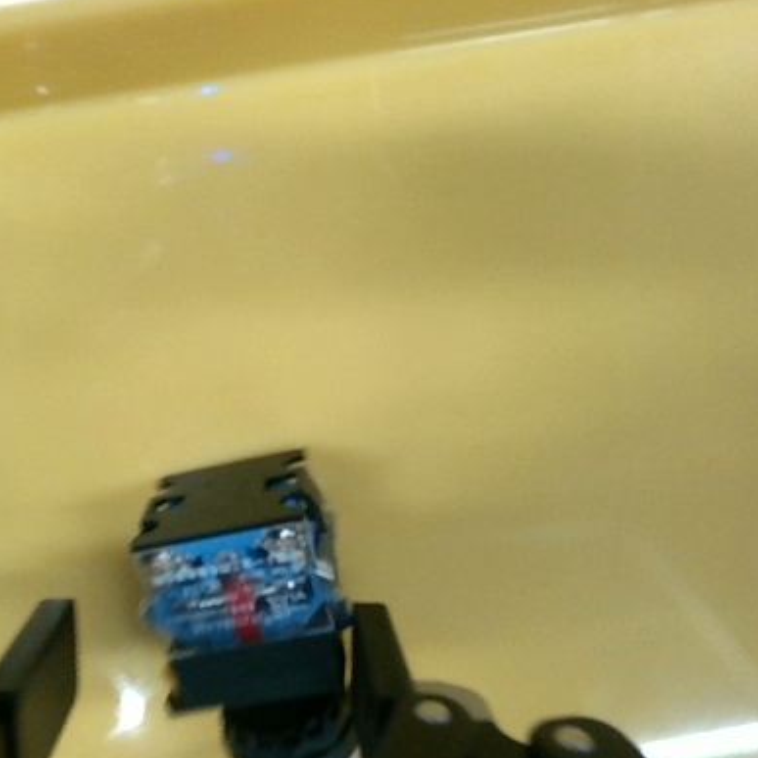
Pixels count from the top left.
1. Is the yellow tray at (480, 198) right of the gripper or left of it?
Right.
